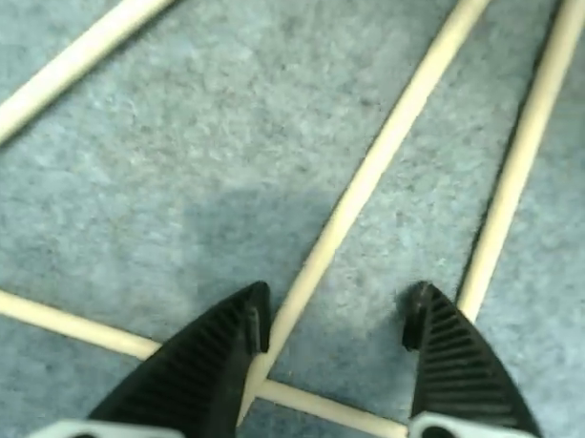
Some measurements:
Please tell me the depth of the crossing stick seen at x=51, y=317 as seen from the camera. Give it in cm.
About 13.0 cm
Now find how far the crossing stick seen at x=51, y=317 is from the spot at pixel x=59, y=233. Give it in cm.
About 2.6 cm
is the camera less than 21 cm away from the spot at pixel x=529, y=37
Yes
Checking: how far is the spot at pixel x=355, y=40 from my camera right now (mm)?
About 111 mm
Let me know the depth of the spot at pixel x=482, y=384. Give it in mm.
About 86 mm
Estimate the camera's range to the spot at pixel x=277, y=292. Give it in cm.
About 13.3 cm
